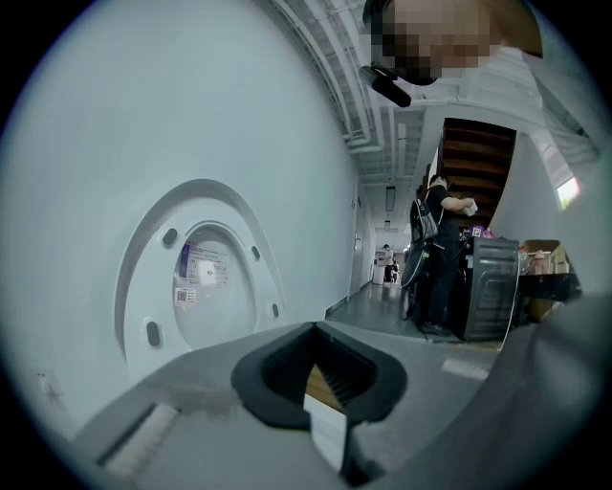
Of the point at (x=422, y=211) and the point at (x=412, y=147), the lower depth value goes to the point at (x=422, y=211).
Between the point at (x=243, y=273) and the point at (x=433, y=170), the lens is nearest to the point at (x=243, y=273).
From the viewpoint of this photo, the point at (x=263, y=275) is 40.7 cm away.
A straight line from the point at (x=422, y=211) to the point at (x=263, y=275) would be 144.4 cm long.
Out of the point at (x=304, y=327) and the point at (x=199, y=212), closest to the camera is the point at (x=304, y=327).
The 3D distance between the point at (x=412, y=147) and the point at (x=243, y=273) comes to 288.3 cm.
